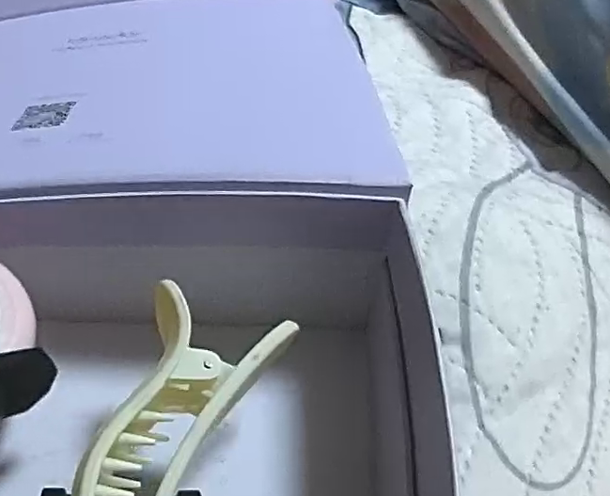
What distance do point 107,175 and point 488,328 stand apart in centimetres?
13.0

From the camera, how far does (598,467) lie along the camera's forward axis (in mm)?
161

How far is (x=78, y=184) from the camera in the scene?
146 mm

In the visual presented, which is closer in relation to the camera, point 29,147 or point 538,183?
point 29,147

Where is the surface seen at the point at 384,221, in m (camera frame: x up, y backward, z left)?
(0.007, -0.153, -0.021)

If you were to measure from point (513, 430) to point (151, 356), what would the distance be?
0.381 feet

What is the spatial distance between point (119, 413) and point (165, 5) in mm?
254

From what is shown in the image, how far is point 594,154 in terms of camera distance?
25.7 centimetres

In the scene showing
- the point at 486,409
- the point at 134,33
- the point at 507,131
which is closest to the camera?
the point at 486,409

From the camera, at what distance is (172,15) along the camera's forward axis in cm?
27.9

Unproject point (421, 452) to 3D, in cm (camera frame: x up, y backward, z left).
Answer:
(-4.2, -11.9, -2.7)

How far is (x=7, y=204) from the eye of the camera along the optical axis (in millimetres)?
145

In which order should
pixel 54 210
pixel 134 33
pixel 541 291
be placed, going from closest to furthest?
1. pixel 54 210
2. pixel 541 291
3. pixel 134 33

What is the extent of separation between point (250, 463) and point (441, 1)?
310 mm

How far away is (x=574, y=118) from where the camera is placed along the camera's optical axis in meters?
0.263

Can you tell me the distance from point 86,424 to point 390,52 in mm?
264

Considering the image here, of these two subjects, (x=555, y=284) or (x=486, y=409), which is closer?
(x=486, y=409)

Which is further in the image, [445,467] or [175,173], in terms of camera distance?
[175,173]

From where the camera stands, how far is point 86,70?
0.212 metres

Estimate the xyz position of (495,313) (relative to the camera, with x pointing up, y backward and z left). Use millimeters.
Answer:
(-20, -194, -67)

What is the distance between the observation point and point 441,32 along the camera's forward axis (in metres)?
0.345

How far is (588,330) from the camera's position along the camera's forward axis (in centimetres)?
19.7

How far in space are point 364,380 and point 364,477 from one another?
0.101 ft
